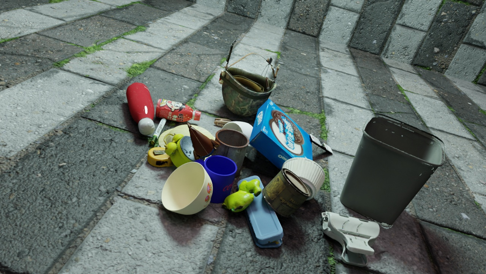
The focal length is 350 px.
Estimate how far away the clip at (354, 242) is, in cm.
80.0
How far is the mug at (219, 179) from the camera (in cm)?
83.8
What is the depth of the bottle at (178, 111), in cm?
110.0
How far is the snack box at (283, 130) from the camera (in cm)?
102.7
